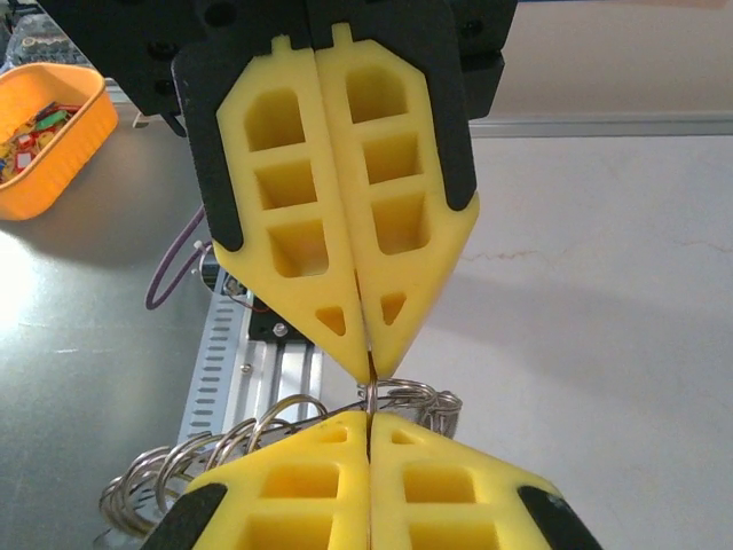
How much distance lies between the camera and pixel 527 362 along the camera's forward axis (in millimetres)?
440

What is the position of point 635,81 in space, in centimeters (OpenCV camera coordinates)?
(39.9, -28.4, 65.6)

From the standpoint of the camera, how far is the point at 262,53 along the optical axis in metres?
0.08

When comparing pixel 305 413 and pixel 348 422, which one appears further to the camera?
pixel 305 413

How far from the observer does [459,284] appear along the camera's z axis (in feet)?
1.61

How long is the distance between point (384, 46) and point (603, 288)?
476 mm

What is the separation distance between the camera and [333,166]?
0.272 ft

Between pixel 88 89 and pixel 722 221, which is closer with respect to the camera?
pixel 722 221

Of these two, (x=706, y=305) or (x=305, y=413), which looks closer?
(x=305, y=413)

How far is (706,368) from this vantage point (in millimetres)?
429

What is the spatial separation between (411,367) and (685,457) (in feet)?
0.81

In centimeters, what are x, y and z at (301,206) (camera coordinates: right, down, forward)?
(-1.2, -1.3, 8.3)

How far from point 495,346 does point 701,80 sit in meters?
0.55

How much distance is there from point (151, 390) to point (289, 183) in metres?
0.42

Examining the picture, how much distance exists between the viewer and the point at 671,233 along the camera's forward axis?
518mm

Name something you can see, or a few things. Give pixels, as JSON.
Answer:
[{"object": "thin ring wire", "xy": [369, 389]}]

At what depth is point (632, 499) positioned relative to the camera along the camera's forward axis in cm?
37.1

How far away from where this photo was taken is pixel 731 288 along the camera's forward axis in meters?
0.48
